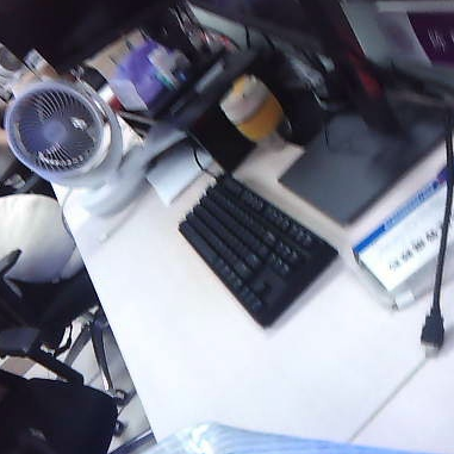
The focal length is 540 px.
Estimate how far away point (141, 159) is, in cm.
125.8
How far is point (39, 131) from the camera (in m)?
1.149
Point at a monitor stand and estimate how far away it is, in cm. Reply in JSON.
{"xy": [352, 162], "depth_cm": 79.5}
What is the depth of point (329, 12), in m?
0.665
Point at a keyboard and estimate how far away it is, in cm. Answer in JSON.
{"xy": [267, 257], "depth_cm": 73.5}
